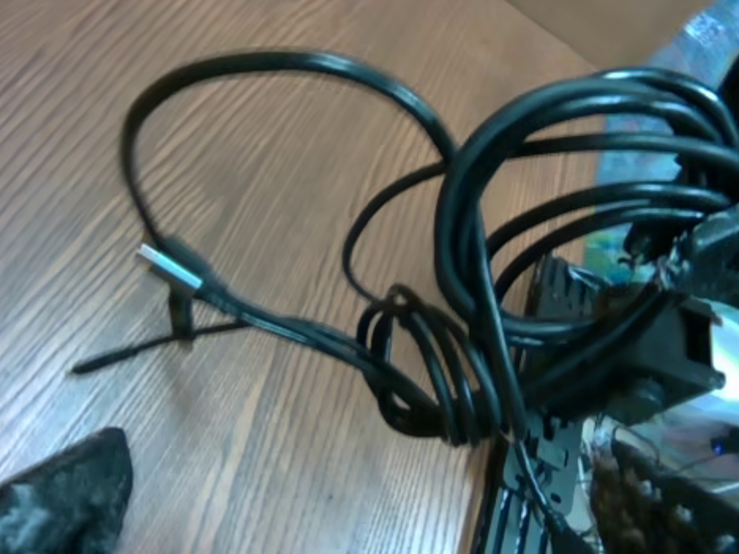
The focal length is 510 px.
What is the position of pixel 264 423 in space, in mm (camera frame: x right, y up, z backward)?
(-76, -106, -369)

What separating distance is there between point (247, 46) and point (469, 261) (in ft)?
1.527

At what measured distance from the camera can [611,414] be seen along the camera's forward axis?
359mm

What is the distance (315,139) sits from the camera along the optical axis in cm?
49.6

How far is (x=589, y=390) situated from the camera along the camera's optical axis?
35.4cm

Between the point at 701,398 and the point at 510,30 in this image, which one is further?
the point at 510,30

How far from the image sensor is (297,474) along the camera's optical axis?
0.364 meters

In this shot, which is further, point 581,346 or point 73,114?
point 73,114

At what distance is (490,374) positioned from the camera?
14.8cm

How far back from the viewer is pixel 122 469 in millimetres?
92

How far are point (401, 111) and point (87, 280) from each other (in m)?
0.359

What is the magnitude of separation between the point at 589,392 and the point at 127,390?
31.6cm

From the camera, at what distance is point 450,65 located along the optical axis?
2.063 feet

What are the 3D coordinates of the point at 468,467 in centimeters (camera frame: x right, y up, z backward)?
(8.1, -15.7, -42.0)

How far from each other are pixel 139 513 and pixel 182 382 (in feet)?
0.280

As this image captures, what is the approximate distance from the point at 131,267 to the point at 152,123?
0.438 feet

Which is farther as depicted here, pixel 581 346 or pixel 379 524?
pixel 379 524

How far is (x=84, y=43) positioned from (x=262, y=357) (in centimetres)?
31.2

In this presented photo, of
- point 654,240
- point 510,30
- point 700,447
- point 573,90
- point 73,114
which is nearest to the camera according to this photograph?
point 573,90

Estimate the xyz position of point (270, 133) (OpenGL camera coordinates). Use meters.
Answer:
(-0.092, 0.134, -0.478)

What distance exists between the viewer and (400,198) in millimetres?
509

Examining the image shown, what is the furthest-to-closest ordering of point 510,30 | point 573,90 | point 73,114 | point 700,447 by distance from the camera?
point 700,447
point 510,30
point 73,114
point 573,90

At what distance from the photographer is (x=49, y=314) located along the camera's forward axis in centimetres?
34.2
